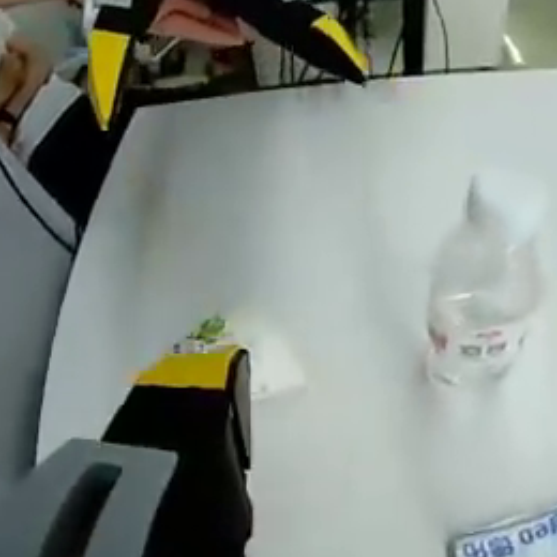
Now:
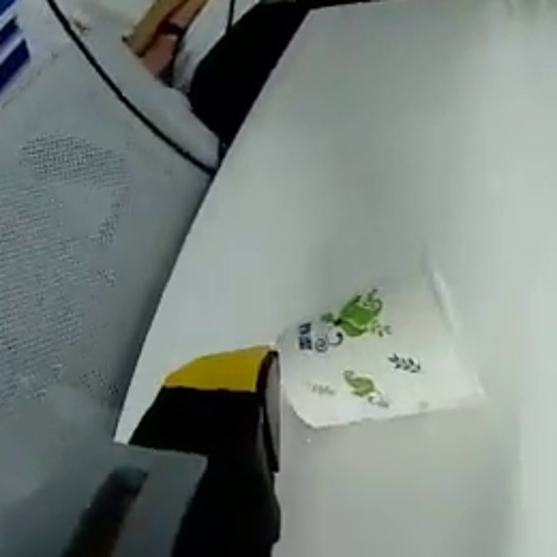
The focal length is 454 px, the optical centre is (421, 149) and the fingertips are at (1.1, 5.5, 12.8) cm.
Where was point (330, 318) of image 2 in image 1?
[193, 336]
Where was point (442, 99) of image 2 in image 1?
[251, 182]
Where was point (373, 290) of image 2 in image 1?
[217, 314]
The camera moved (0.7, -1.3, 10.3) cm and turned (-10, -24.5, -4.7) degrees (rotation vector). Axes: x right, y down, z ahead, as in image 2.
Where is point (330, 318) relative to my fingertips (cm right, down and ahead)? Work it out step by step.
Same point in image 1: (193, 336)
Lens distortion: too large to triangulate
Depth ≈ 18.4 cm
Right of the camera ≈ -3.9 cm
Down from the camera ≈ 7.3 cm
Offset = (right, down, depth) - fingertips = (-3.9, 7.3, 18.4) - (1.1, 5.5, 12.8) = (-5.0, 1.8, 5.6) cm
Would the fingertips close on that exact spot? no
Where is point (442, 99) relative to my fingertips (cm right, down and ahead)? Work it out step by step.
Same point in image 1: (251, 182)
Lens distortion: too large to triangulate
Depth ≈ 35.7 cm
Right of the camera = (x - centre x) * depth / focal length = (442 - 421) * 35.7 / 454 = 1.7 cm
Down from the camera = (y - centre y) * depth / focal length = (99 - 149) * 35.7 / 454 = -3.9 cm
Offset = (right, down, depth) - fingertips = (1.7, -3.9, 35.7) - (1.1, 5.5, 12.8) = (0.6, -9.4, 22.9) cm
Would the fingertips close on that exact spot? no
